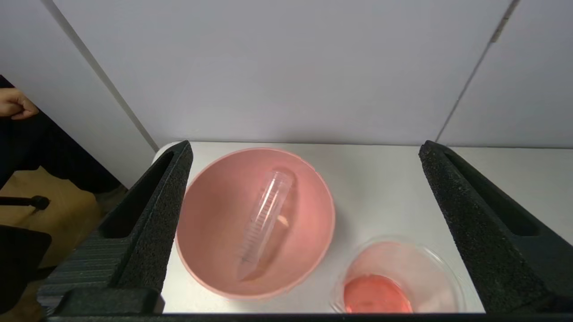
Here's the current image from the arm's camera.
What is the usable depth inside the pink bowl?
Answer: Roughly 6.7 cm.
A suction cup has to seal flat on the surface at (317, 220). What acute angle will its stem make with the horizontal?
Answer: Roughly 25°.
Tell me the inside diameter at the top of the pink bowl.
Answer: Roughly 14.1 cm.
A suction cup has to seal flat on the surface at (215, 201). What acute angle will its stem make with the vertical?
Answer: Roughly 67°.
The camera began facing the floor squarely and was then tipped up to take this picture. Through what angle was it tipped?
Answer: Roughly 32°.
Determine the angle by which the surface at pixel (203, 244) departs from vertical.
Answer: Roughly 22°.
